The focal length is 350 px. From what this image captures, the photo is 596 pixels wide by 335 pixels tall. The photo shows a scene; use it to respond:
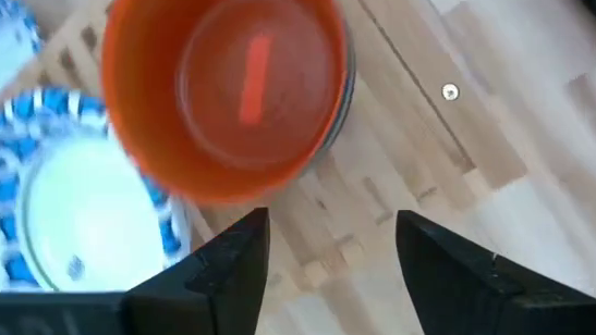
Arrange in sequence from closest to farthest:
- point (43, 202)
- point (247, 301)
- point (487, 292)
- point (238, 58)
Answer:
1. point (487, 292)
2. point (247, 301)
3. point (238, 58)
4. point (43, 202)

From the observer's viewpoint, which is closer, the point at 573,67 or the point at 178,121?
the point at 178,121

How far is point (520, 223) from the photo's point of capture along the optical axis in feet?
1.071

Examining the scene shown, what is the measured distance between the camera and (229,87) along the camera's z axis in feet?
0.646

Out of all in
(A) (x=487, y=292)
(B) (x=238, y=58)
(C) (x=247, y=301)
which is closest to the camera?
(A) (x=487, y=292)

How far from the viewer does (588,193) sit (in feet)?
1.009

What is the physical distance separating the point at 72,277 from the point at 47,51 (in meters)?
0.171

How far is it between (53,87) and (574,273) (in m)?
0.466

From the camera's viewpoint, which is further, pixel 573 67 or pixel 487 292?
pixel 573 67

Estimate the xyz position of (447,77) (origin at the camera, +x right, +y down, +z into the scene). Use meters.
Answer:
(0.080, -0.048, 0.187)

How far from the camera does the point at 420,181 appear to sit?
19.8 cm

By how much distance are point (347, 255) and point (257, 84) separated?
0.376 ft

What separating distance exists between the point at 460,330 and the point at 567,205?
1.055 feet

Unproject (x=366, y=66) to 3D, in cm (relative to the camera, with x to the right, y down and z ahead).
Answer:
(3.9, -5.7, 19.9)

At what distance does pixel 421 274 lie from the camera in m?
0.086

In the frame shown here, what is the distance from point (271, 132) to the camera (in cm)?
19.0

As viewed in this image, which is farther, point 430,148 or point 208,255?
point 430,148

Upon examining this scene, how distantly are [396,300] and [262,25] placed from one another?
12.02 inches

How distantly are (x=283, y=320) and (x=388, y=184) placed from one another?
0.270 m

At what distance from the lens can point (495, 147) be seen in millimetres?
183

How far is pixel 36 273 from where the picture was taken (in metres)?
0.262

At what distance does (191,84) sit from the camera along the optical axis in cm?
20.2

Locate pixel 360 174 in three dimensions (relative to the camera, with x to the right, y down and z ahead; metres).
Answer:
(0.037, 0.004, 0.209)
